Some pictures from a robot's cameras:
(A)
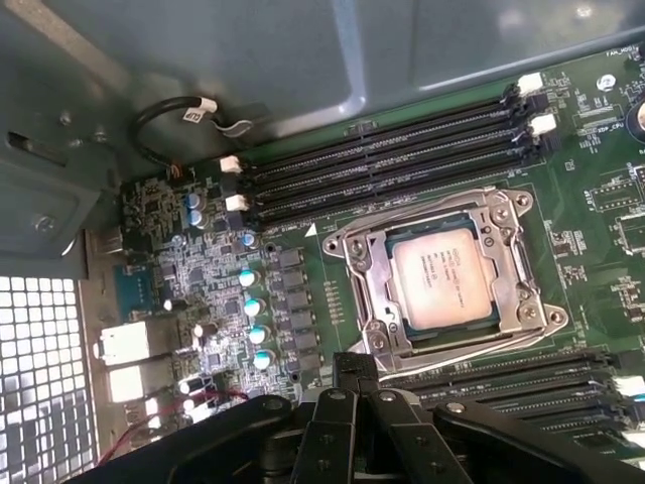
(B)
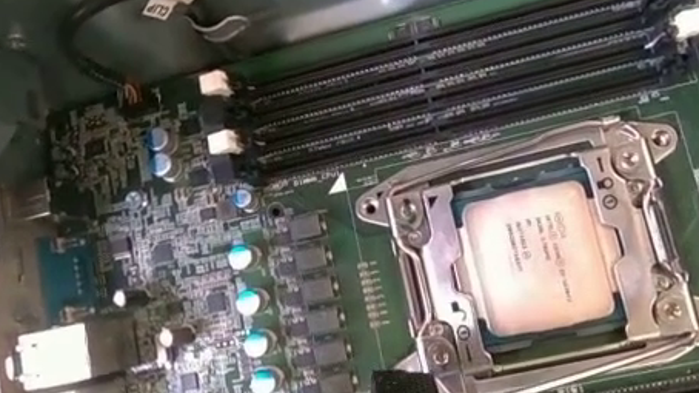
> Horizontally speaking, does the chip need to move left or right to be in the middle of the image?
Left
